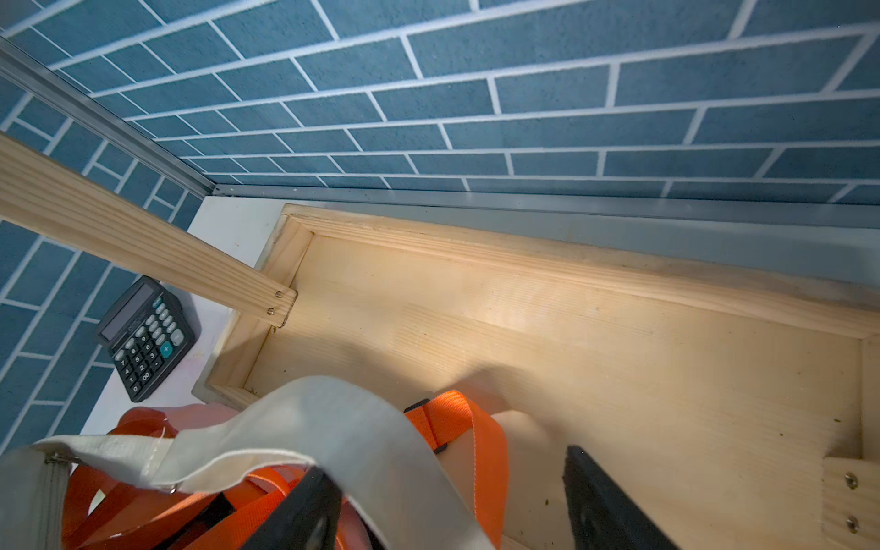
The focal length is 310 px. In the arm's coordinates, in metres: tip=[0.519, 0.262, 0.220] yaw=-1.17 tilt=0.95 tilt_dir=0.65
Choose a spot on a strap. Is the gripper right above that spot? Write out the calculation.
Strap: pixel (450, 413)
Going straight down, the gripper lands at: (520, 450)
Error right in the picture ≈ -0.052 m
Error up in the picture ≈ 0.025 m
Picture right, in the arm's axes = (cos(yaw), sin(yaw)) = (cos(-1.17), sin(-1.17)) = (0.390, -0.921)
Picture up, in the arm's axes = (-sin(yaw), cos(yaw)) = (0.921, 0.390)
Move = error right * picture right + error up * picture up = -0.052 * (0.390, -0.921) + 0.025 * (0.921, 0.390) = (0.003, 0.058) m
Goal = tip + move = (0.519, 0.262) + (0.003, 0.058) = (0.522, 0.320) m
Distance to move = sqrt(0.003^2 + 0.058^2) = 0.058 m
Lined up (within 0.02 m)? 0.058 >= 0.02, so no
